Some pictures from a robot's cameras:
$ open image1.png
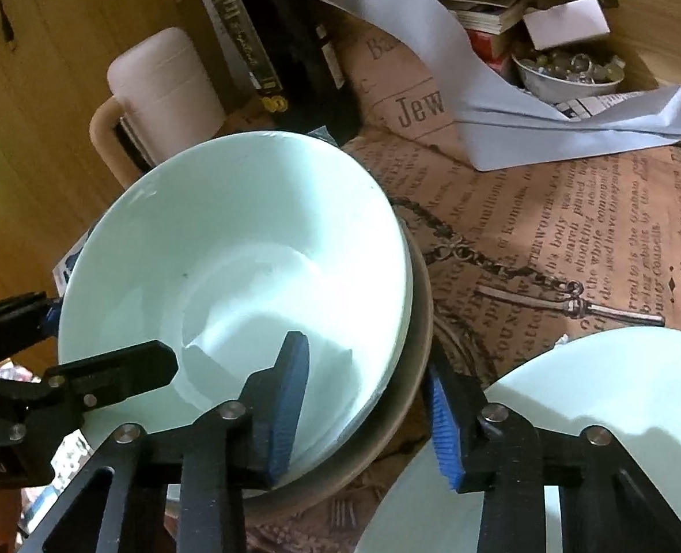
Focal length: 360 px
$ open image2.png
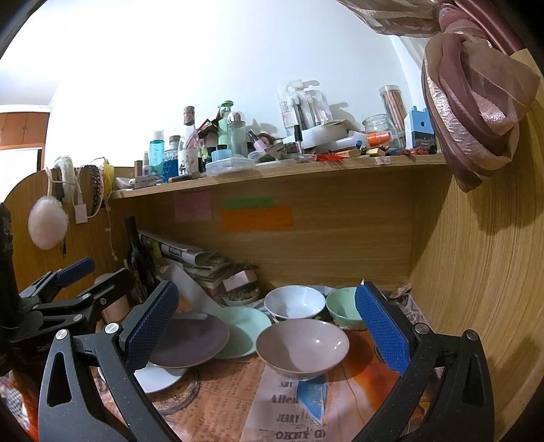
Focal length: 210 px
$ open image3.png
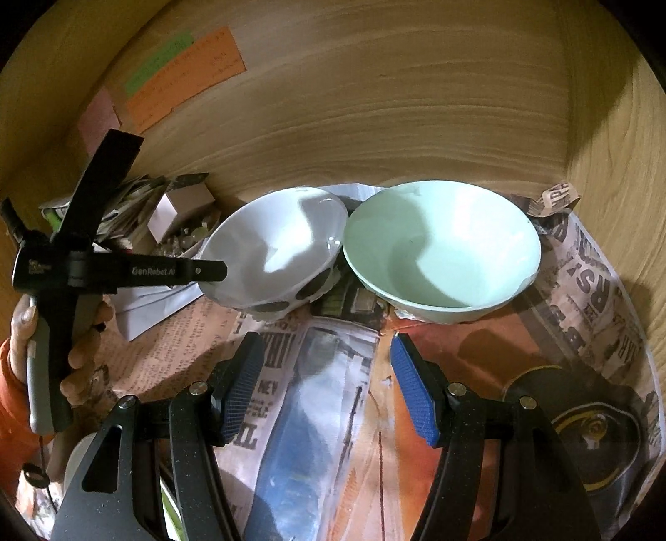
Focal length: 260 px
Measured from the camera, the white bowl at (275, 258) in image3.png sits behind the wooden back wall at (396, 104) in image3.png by 2.8 inches.
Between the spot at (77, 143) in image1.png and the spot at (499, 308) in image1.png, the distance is 14.1 inches.
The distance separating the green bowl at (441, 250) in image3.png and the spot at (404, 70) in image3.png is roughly 6.5 inches.
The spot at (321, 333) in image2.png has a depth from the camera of 13.8 inches.
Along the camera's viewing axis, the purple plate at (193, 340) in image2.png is 14.5 inches out.
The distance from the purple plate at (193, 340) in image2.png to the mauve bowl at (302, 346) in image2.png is 8.7 inches.
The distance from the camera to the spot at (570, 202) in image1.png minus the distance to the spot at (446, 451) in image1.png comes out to 4.2 inches.
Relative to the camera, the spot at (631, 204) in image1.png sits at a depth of 6.6 inches.
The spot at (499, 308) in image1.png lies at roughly 6.2 inches from the camera.
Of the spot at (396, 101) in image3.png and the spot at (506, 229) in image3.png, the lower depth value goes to the spot at (506, 229) in image3.png.
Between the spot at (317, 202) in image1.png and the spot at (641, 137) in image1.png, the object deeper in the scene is the spot at (641, 137) in image1.png.
